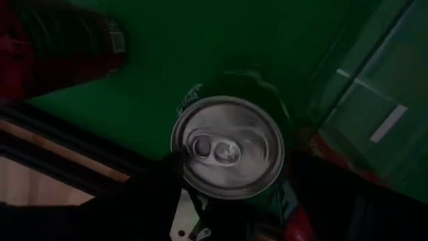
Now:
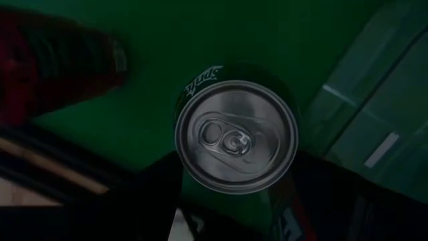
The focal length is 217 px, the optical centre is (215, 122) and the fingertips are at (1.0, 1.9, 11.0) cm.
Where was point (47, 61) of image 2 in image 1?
[42, 39]
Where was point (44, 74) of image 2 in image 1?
[39, 52]
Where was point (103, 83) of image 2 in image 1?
[102, 64]
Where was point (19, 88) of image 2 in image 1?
[15, 65]
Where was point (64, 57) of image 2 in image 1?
[59, 35]
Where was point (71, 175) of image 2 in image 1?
[81, 158]
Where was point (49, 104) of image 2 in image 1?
[47, 82]
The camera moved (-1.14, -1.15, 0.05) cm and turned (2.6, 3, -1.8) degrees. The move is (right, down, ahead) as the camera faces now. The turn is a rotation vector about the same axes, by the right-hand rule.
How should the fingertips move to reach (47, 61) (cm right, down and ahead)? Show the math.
Match in image 1: (42, 39)
Lens distortion: small
Without the rotation = (42, 39) rotated by (-2.6, -3, 1.8) degrees = (28, 41)
Shift in y = 41 - 61 = -20 px
Pixels from centre = 41 - 122 = -81 px
Depth = (focal length * move down - pixels from centre * move ahead) / shift = (217 * (-1.15) - (-81) * 0.05) / (-20) = (-249.55 - (-4.05)) / (-20) = -245.5 / (-20) = 12.3 cm
Right of the camera = (x - centre x) * depth / focal length = (47 - 215) * 12.3 / 217 = -9.5 cm
Down from the camera = (y - centre y) * depth / focal length = (61 - 122) * 12.3 / 217 = -3.5 cm
From the fingertips = (right, down, depth) - fingertips = (-9.5, -3.5, 12.3) - (1.0, 1.9, 11.0) = (-10.5, -5.4, 1.3) cm
Would the fingertips close on that exact spot? no
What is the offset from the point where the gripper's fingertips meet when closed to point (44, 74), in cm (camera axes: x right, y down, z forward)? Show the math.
Match in image 1: (39, 52)
Lens distortion: small
Without the rotation = (39, 52) rotated by (-2.6, -3, 1.8) degrees = (24, 54)
Shift in x = 24 - 44 = -20 px
Pixels from centre = 24 - 215 = -191 px
Depth = (focal length * move right - pixels from centre * move ahead) / shift = (217 * (-1.14) - (-191) * 0.05) / (-20) = (-247.38 - (-9.55)) / (-20) = -237.83 / (-20) = 11.9 cm
Right of the camera = (x - centre x) * depth / focal length = (44 - 215) * 11.9 / 217 = -9.4 cm
Down from the camera = (y - centre y) * depth / focal length = (74 - 122) * 11.9 / 217 = -2.6 cm
From the fingertips = (right, down, depth) - fingertips = (-9.4, -2.6, 11.9) - (1.0, 1.9, 11.0) = (-10.4, -4.5, 0.9) cm
Would the fingertips close on that exact spot? no
